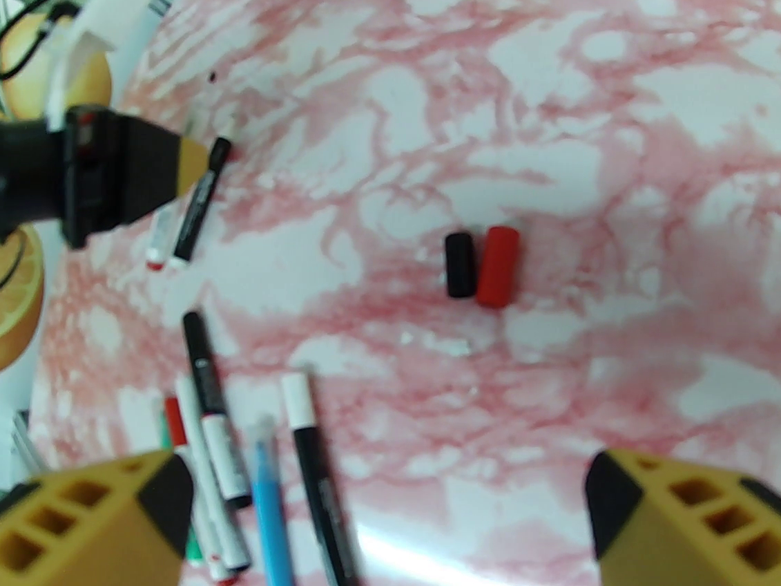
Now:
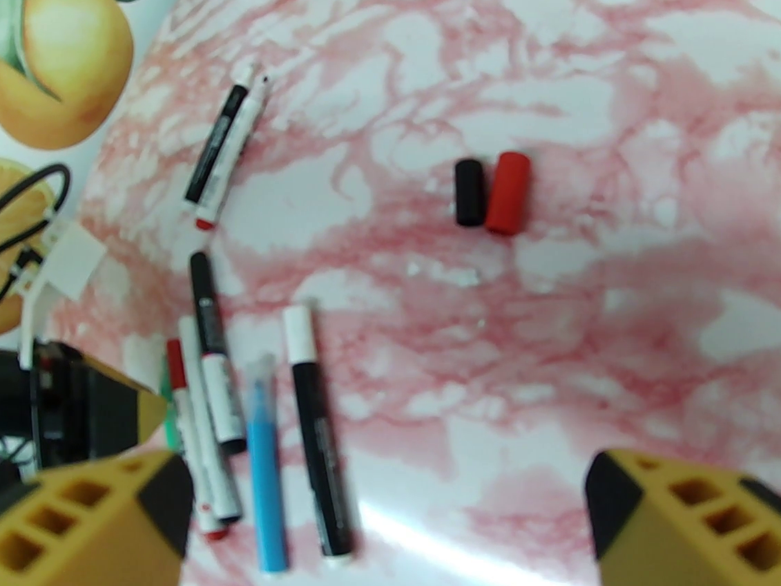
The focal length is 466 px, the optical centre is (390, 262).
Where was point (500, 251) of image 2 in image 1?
[491, 322]
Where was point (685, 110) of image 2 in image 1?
[671, 176]
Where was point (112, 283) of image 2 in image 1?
[103, 332]
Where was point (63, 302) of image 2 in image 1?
[53, 346]
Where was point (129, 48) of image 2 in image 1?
[107, 83]
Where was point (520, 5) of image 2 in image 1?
[506, 61]
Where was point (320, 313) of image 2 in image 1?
[316, 378]
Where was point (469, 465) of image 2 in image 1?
[467, 519]
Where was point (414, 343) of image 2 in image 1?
[410, 409]
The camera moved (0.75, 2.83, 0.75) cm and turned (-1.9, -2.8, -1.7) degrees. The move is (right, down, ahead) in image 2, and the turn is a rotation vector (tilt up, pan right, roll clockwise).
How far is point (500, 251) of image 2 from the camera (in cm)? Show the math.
Same point in image 1: (491, 322)
Lens distortion: small
Without the rotation = (491, 322) rotated by (1.9, 2.8, 1.7) degrees = (513, 310)
Parallax in y = 310 - 251 = 59 px
Pixels from centre = 310 - 262 = 48 px
Depth = (focal length × move down - pixels from centre × move ahead) / parallax = (466 × 2.83 - 48 × 0.75) / 59 = (1318.78 - 36) / 59 = 1282.78 / 59 = 21.7 cm
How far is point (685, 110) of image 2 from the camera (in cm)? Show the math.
Same point in image 1: (671, 176)
Lens distortion: too large to triangulate
Depth ≈ 17.8 cm
